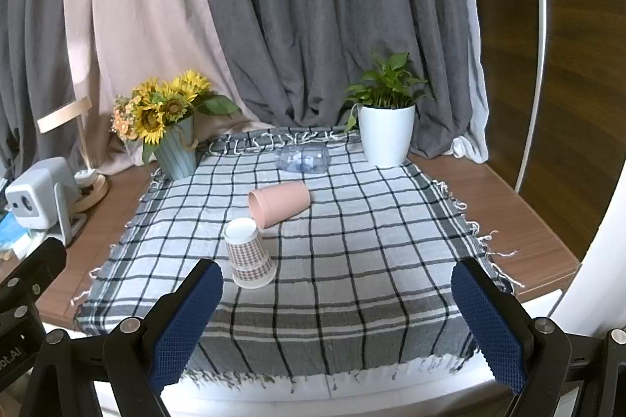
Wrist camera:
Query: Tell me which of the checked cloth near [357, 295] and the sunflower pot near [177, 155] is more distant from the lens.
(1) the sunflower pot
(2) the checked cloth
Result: 1
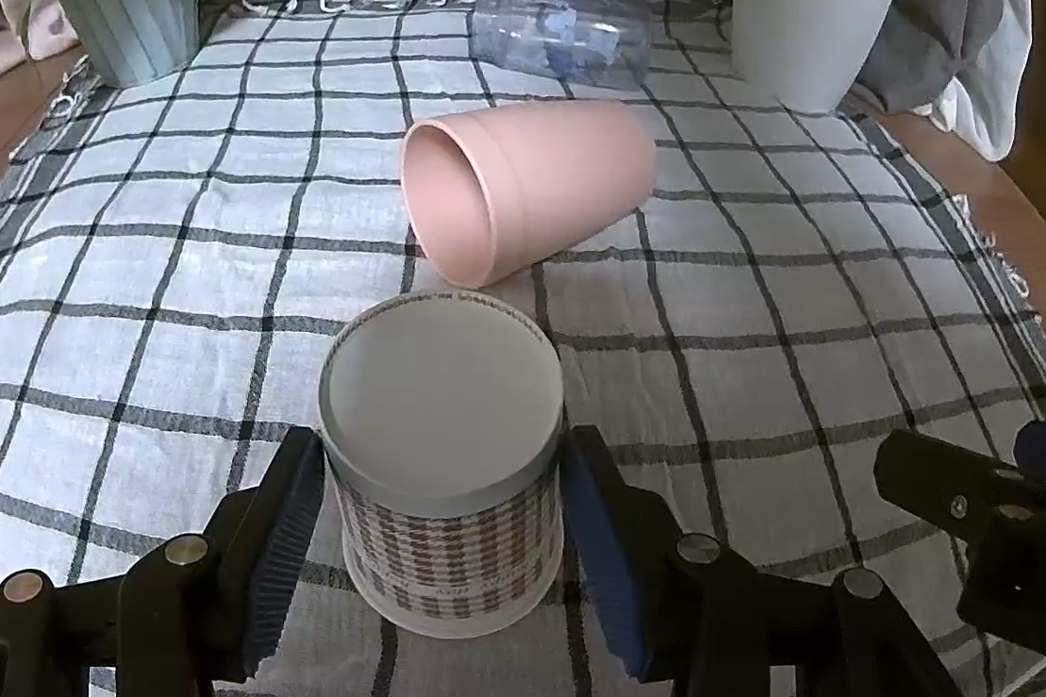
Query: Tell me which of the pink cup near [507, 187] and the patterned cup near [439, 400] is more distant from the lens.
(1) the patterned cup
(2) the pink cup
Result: 2
